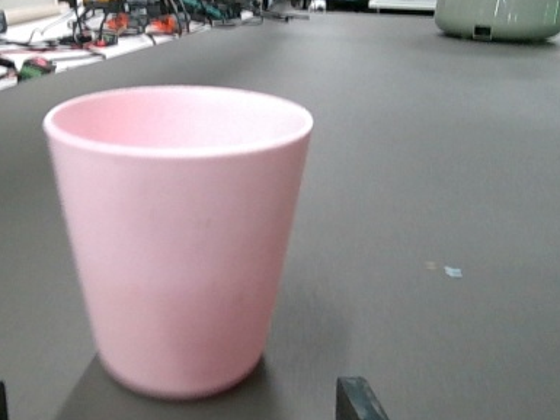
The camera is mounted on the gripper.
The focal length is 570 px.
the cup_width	64 millimeters
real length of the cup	99 millimeters
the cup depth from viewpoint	139 millimeters
